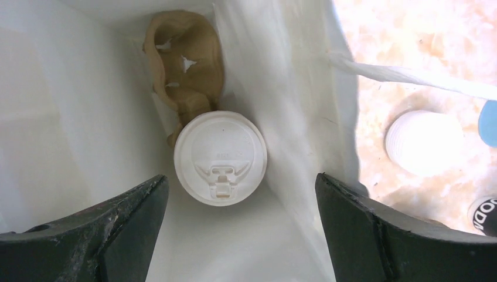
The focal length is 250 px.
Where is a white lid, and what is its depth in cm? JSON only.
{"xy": [220, 148], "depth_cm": 23.4}
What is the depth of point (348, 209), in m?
0.10
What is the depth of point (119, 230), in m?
0.09
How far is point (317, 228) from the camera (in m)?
0.18
